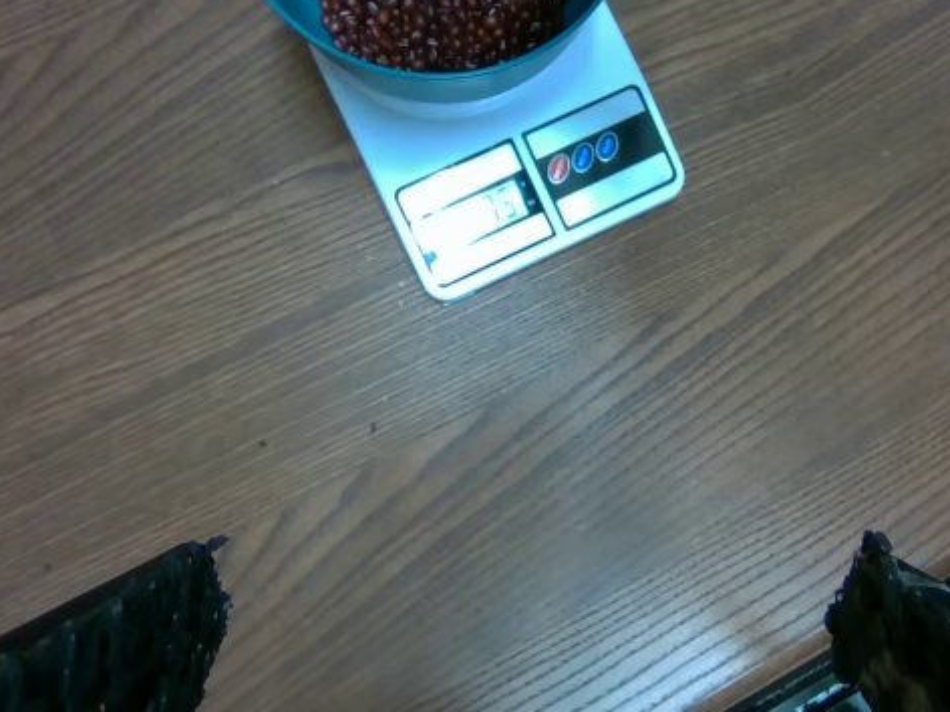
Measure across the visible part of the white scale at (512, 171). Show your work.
True span: about 15.1 cm
Opposite edges: (374, 180), (633, 60)
Span in pixels = sqrt((633 - 374)^2 + (180 - 60)^2) = 285 px
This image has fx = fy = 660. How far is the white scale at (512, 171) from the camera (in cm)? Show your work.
Distance = focal length * true span / span in pixels = 660 * 15.1 / 285 = 35.0 cm
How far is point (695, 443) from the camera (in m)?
0.356
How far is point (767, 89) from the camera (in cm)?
37.3
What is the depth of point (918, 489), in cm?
36.2
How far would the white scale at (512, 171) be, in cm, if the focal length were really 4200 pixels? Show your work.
Distance = focal length * true span / span in pixels = 4200 * 15.1 / 285 = 222.5 cm
